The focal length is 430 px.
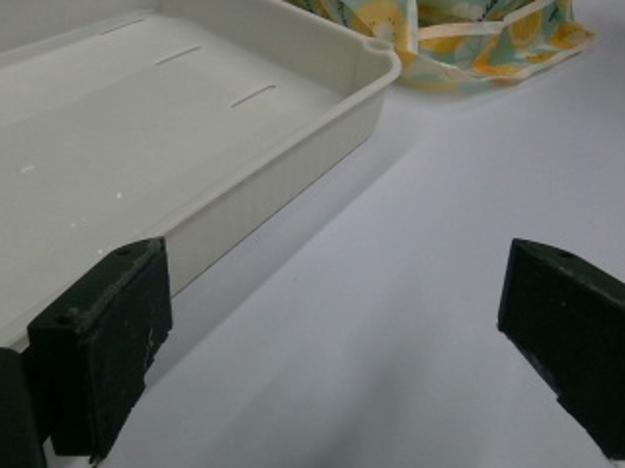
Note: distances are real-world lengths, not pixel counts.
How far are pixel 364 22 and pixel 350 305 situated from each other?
6.81 inches

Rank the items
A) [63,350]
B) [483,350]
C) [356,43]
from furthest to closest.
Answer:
[356,43], [483,350], [63,350]

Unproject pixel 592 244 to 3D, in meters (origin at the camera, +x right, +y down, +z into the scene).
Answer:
(0.131, 0.005, 0.202)

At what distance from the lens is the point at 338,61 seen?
23.8cm

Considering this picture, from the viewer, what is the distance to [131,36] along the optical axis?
0.277m

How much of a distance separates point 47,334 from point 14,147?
184mm

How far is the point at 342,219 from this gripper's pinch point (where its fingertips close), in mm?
83

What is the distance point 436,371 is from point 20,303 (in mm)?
153

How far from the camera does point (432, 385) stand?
14.9cm

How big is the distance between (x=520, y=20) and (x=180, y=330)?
1.026 ft

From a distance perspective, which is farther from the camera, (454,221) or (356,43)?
(356,43)

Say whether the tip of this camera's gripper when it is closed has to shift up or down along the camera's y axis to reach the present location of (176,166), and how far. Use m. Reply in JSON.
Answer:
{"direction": "up", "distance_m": 0.040}

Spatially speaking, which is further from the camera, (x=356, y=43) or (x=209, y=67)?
(x=209, y=67)

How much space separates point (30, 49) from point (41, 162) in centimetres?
10.4

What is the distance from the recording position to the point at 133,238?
0.173 m

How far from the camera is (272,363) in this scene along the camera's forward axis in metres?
0.148

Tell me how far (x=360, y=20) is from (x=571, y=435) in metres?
0.228

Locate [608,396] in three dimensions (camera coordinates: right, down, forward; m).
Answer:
(0.051, 0.028, 0.074)

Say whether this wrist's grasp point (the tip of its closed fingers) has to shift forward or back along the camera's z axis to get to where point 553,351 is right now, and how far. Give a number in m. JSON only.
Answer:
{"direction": "back", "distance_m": 0.028}

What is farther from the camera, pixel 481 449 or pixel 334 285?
pixel 334 285

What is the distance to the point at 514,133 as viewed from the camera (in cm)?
25.4

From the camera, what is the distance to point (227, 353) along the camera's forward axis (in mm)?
148

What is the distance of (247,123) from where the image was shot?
229 millimetres

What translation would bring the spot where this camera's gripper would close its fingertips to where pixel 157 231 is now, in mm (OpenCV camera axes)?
(-54, -8, 15)

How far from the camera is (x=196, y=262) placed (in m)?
0.159

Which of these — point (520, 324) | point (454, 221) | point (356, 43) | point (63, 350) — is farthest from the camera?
point (356, 43)

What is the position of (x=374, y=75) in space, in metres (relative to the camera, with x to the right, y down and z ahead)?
(0.032, -0.084, 0.223)
